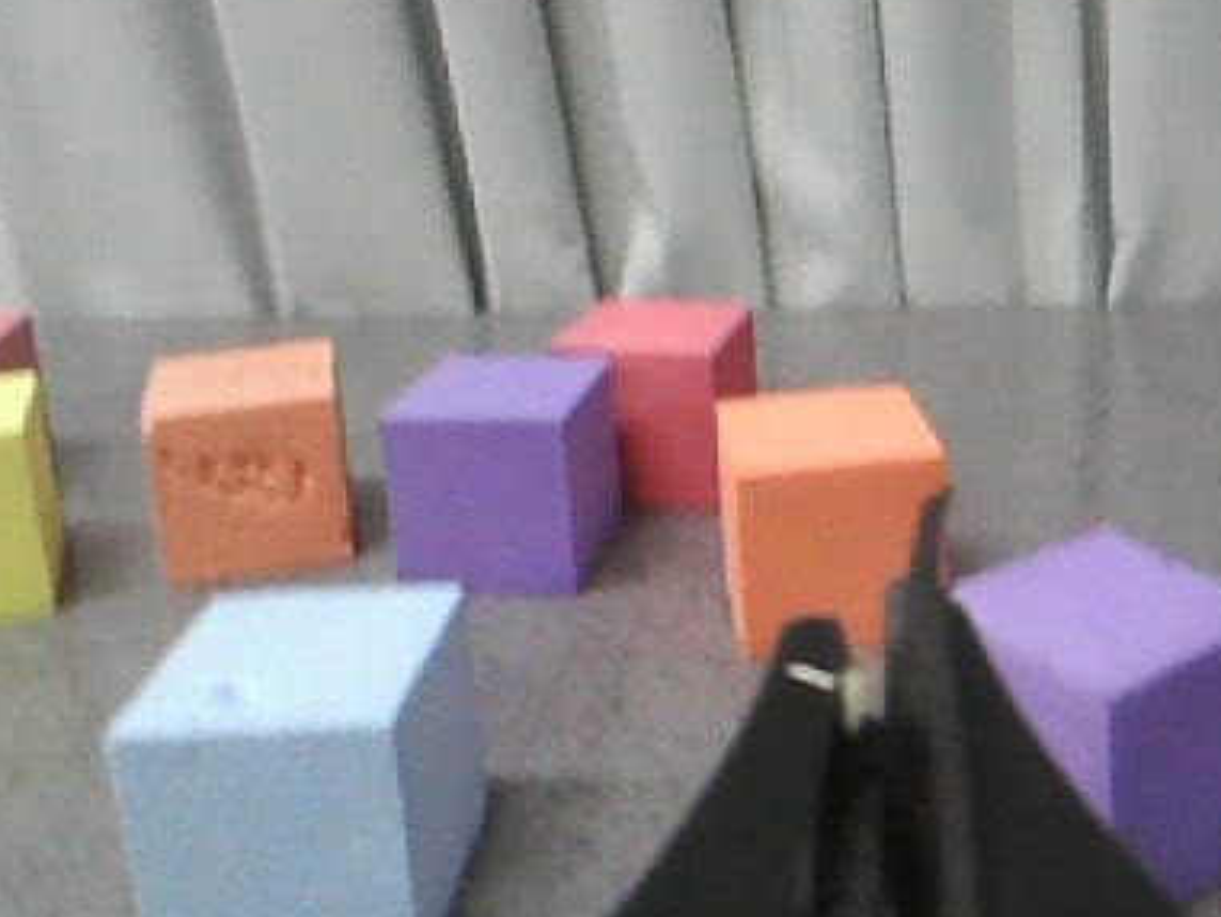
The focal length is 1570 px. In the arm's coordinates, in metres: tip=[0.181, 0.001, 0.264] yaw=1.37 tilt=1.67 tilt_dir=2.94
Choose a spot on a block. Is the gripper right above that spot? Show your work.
Block: at (293, 761)
Going straight down, the gripper lands: below the image
Gap right in the image ≈ -0.128 m
Gap up in the image ≈ 0.184 m
Image right, in the arm's axes = (cos(yaw), sin(yaw)) = (cos(1.37), sin(1.37)) = (0.199, 0.980)
Image up, in the arm's axes = (-sin(yaw), cos(yaw)) = (-0.980, 0.199)
Move = gap right · image right + gap up · image up = -0.128 · (0.199, 0.980) + 0.184 · (-0.980, 0.199) = (-0.206, -0.089) m
New position = tip + move = (0.181, 0.001) + (-0.206, -0.089) = (-0.025, -0.088) m
Distance to move = √((-0.206)² + (-0.089)²) = 0.224 m
Lined up (within 0.02 m)? 0.224 ≥ 0.02, so no
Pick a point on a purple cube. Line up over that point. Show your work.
Purple cube: at (1139, 665)
Going straight down, the gripper lands: below the image
Gap right in the image ≈ 0.047 m
Gap up in the image ≈ 0.198 m
Image right, in the arm's axes = (cos(yaw), sin(yaw)) = (cos(1.37), sin(1.37)) = (0.199, 0.980)
Image up, in the arm's axes = (-sin(yaw), cos(yaw)) = (-0.980, 0.199)
Move = gap right · image right + gap up · image up = 0.047 · (0.199, 0.980) + 0.198 · (-0.980, 0.199) = (-0.185, 0.085) m
New position = tip + move = (0.181, 0.001) + (-0.185, 0.085) = (-0.004, 0.086) m
Distance to move = √((-0.185)² + 0.085²) = 0.204 m
Lined up before moving (within 0.02 m)? 0.204 ≥ 0.02, so no
